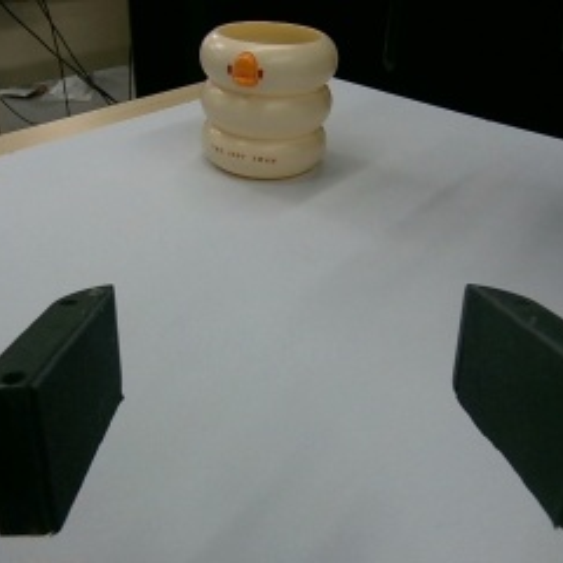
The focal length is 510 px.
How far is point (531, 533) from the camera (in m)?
0.188
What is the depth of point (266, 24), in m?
0.407
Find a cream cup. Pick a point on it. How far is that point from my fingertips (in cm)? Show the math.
Where the fingertips would meet: pixel (292, 315), depth ≈ 11.4 cm
Cream cup: pixel (263, 57), depth ≈ 34.1 cm
Forward = object depth - fingertip depth = 34.1 - 11.4 = 22.7 cm
Right of the fingertips ≈ 0.1 cm
Down from the fingertips ≈ -15.8 cm
Distance = sqrt(forward^2 + right^2 + down^2) = sqrt(22.7^2 + 0.1^2 + (-15.8)^2) = 27.7 cm
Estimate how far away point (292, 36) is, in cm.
40.5
